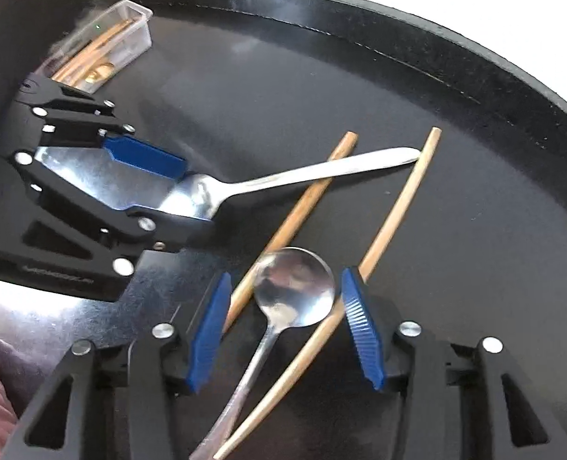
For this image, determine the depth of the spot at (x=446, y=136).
Estimated at 0.180 m.

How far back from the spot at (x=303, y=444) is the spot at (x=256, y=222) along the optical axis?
0.054 m more distance.

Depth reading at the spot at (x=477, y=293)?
It's about 0.145 m away.

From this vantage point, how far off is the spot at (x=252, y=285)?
It's roughly 0.170 m from the lens.

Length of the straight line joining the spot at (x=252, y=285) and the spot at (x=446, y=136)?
Approximately 0.174 m.

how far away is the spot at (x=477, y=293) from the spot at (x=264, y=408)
Estimated: 0.147 m.

